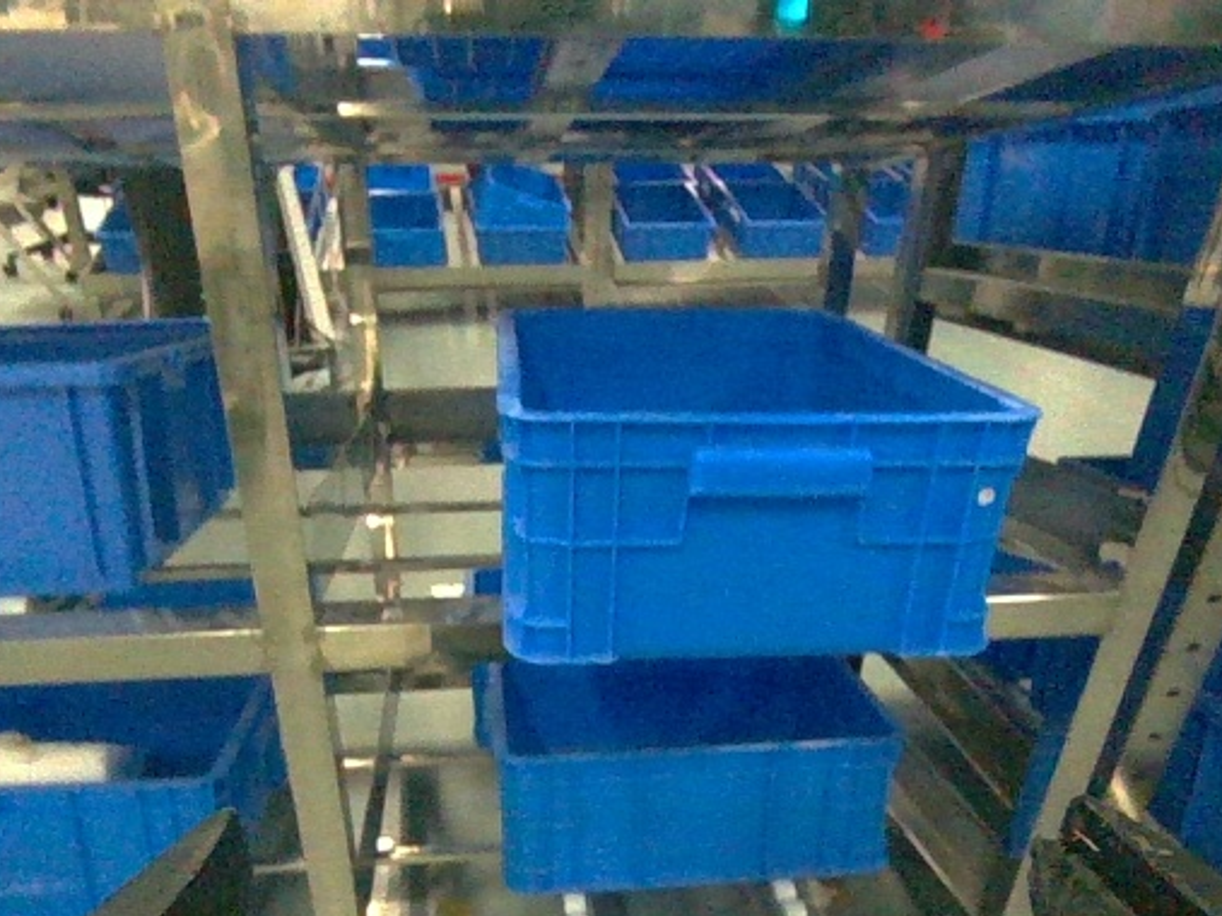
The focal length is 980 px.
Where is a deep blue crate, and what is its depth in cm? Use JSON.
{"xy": [673, 435], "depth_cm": 54.8}
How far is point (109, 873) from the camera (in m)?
0.946
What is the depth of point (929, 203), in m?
1.236
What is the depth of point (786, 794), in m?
0.998
